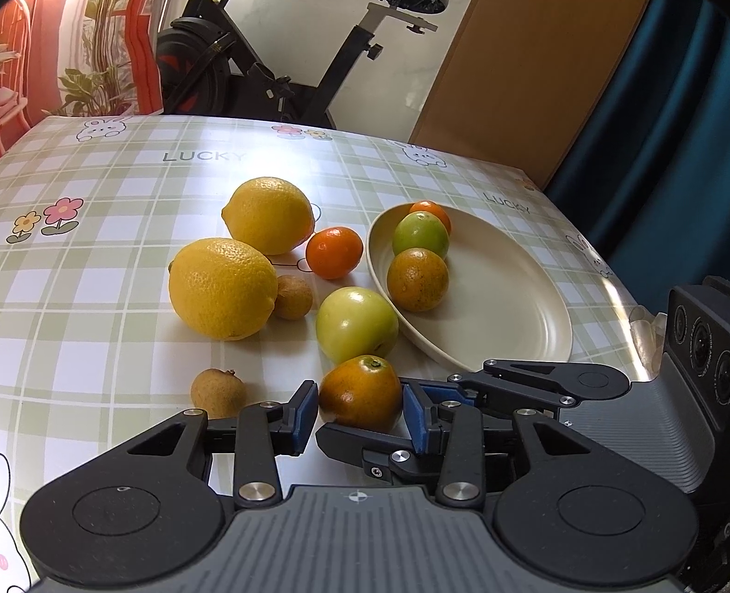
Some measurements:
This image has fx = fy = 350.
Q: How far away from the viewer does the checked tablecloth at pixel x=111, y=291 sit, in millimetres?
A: 185 mm
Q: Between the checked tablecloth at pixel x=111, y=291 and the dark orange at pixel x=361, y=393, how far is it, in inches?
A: 7.0 in
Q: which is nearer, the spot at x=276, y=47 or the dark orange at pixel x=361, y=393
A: the dark orange at pixel x=361, y=393
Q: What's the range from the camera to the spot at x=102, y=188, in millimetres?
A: 244 mm
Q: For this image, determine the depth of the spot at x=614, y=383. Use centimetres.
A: 14.1 cm
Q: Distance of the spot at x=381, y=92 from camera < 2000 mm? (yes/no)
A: yes
